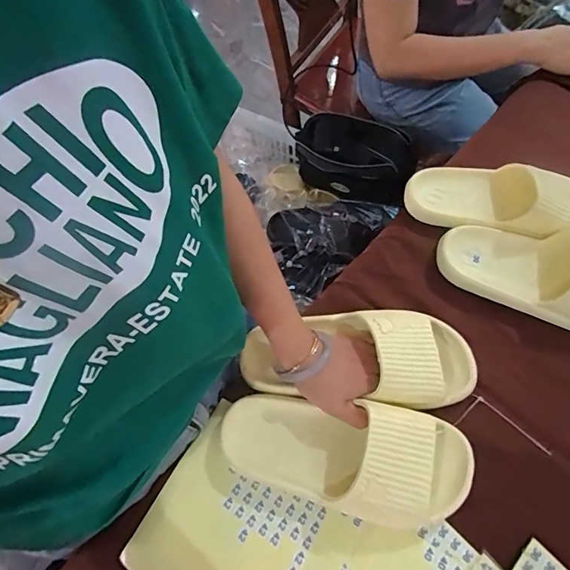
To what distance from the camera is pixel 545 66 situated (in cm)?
66.4

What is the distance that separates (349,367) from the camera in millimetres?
458

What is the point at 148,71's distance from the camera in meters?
0.229

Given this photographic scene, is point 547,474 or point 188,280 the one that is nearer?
point 188,280

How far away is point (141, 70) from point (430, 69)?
630 mm

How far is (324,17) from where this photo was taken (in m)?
1.048

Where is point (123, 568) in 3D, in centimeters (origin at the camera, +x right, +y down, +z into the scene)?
(-15.5, 26.9, 46.5)

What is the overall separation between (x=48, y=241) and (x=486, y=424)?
0.450 metres

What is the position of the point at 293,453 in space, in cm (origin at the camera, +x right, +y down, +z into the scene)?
(1.0, 16.7, 46.4)

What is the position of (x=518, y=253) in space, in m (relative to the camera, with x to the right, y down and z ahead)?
(0.292, -0.041, 0.528)

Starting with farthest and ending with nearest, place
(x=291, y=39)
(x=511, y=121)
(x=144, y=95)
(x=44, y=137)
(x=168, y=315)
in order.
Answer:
(x=291, y=39), (x=511, y=121), (x=168, y=315), (x=144, y=95), (x=44, y=137)

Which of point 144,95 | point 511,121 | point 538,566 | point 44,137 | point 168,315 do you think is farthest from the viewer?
point 511,121

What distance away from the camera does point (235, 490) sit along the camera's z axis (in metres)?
0.473

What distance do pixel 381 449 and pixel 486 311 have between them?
0.712ft

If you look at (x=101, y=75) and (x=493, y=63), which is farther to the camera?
(x=493, y=63)

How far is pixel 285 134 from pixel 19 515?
974 mm

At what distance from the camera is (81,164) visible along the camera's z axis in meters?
0.202

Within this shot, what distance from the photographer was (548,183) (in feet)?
1.787

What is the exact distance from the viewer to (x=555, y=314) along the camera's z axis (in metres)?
0.499

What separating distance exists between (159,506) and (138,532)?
0.028 metres

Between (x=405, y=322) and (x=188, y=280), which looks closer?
(x=188, y=280)

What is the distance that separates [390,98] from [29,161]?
0.906 m

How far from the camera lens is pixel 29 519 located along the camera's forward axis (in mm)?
350
